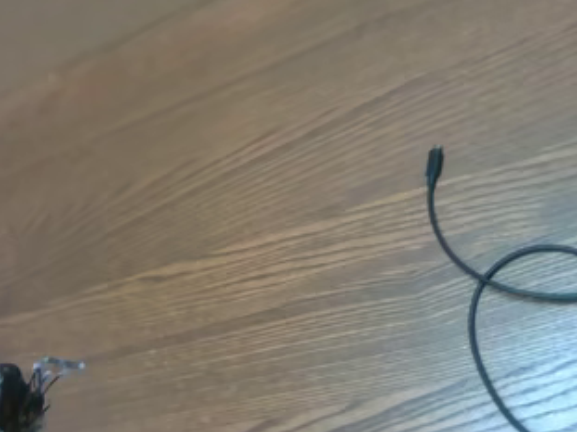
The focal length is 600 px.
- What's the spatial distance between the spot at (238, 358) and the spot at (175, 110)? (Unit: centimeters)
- My estimate is 32.2 centimeters.
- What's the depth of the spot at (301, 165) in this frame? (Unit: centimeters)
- Depth: 58.5 centimeters.
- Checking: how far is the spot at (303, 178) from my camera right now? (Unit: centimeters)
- I'd estimate 57.6 centimeters.
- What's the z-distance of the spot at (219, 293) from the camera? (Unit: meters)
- That's 0.564 meters.
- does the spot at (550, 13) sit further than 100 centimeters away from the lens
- nope
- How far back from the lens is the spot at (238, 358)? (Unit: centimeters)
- Close to 52.5 centimeters.
